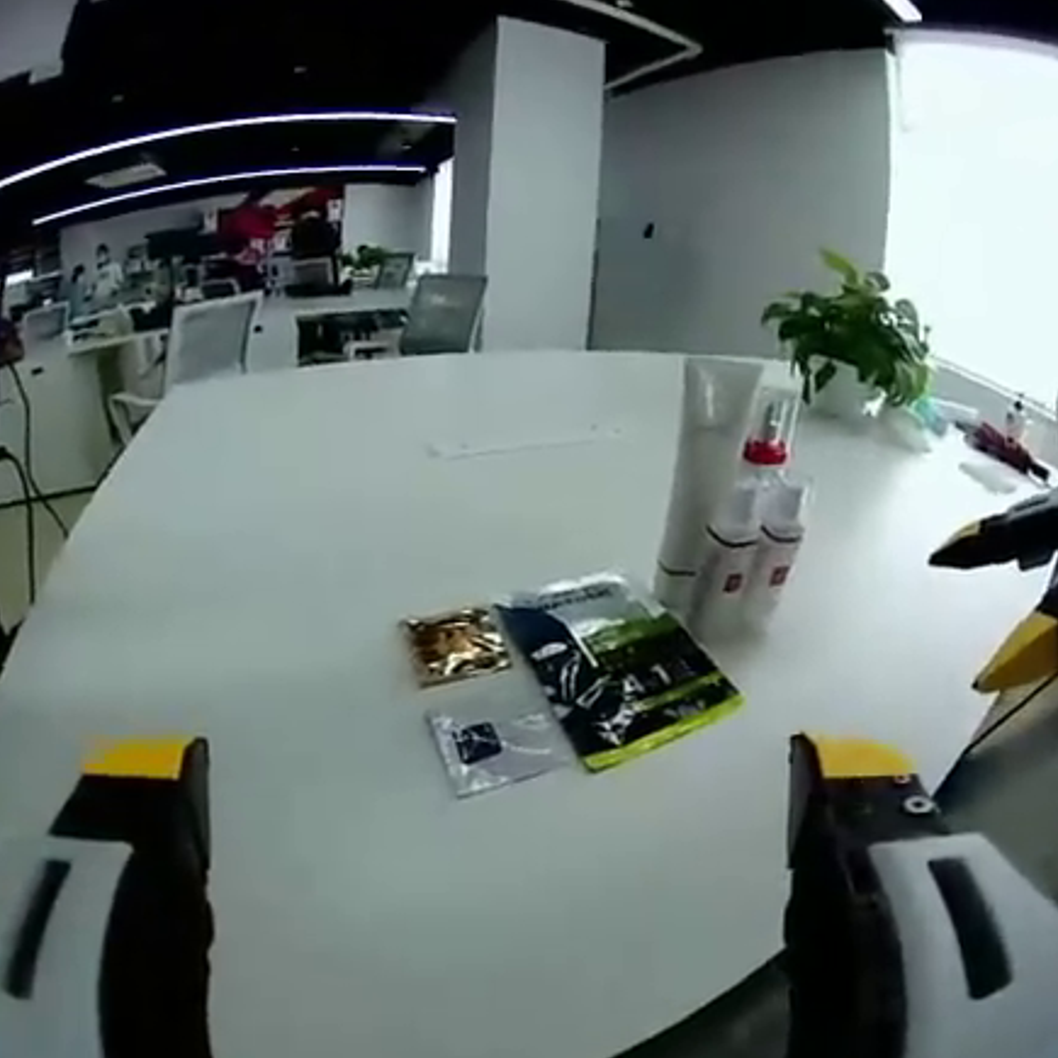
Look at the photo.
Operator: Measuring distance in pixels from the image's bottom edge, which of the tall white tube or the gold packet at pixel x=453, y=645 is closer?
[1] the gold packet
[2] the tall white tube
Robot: [1] the gold packet
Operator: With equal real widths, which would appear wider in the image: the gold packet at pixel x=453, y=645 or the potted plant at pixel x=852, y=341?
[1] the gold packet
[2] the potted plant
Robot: [1] the gold packet
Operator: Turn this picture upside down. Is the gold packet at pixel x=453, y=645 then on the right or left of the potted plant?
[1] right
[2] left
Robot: [1] right
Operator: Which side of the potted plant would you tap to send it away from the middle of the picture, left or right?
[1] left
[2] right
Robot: [1] left
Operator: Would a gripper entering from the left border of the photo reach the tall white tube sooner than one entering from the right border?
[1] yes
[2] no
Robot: [2] no
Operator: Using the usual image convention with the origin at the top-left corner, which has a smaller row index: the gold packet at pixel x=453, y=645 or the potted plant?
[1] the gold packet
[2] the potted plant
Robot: [2] the potted plant
